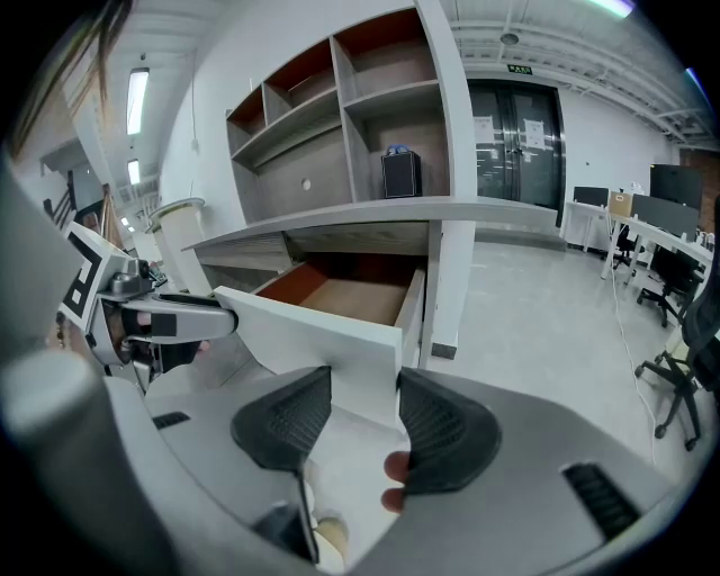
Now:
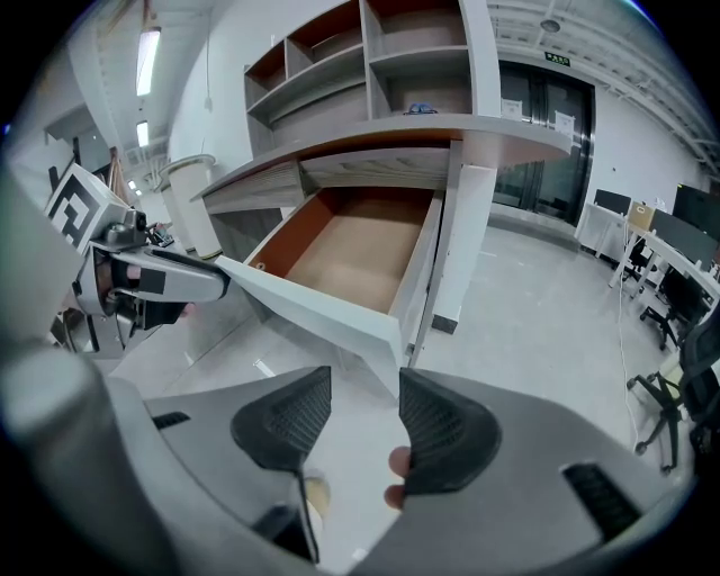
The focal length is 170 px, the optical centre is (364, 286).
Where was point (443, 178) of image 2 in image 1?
[424, 246]
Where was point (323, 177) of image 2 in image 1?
[308, 244]
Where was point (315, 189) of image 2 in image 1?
[301, 255]
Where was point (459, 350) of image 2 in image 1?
[462, 375]
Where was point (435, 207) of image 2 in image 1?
[419, 280]
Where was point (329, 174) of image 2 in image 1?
[313, 242]
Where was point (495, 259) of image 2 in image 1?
[486, 274]
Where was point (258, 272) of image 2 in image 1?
moved
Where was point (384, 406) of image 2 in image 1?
[392, 442]
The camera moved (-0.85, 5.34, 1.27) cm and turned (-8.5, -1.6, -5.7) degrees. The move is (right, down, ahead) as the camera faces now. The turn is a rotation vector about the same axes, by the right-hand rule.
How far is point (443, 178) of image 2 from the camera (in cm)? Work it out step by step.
Same point in image 1: (424, 246)
Lens distortion: too large to triangulate
Depth by eye ≈ 14.9 cm
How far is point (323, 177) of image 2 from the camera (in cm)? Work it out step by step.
Same point in image 1: (308, 244)
Lens distortion: too large to triangulate
Depth by eye ≈ 21.9 cm
